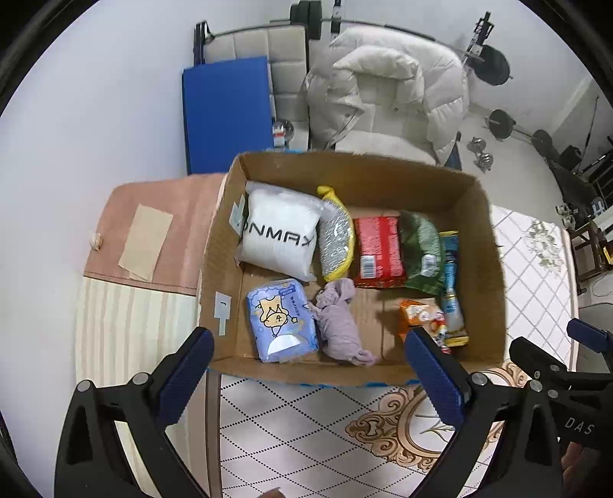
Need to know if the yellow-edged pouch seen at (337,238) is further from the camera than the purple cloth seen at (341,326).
Yes

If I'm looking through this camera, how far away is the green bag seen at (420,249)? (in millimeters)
274mm

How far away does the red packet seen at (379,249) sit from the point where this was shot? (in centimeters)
29cm

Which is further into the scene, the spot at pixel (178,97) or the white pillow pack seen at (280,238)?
The spot at pixel (178,97)

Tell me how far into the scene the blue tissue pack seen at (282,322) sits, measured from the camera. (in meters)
0.27m

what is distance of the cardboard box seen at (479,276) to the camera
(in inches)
10in

